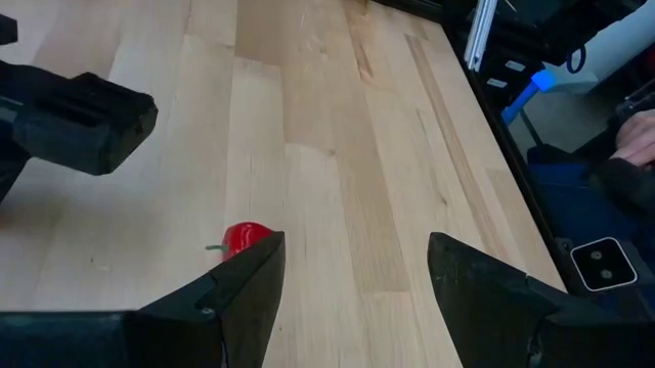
How far is it, along the gripper's heading, from the fingertips to the small red tomato?
8.5 centimetres
Find the left/right offset of the small red tomato relative to the tips of the gripper.
Left by 6.3 centimetres
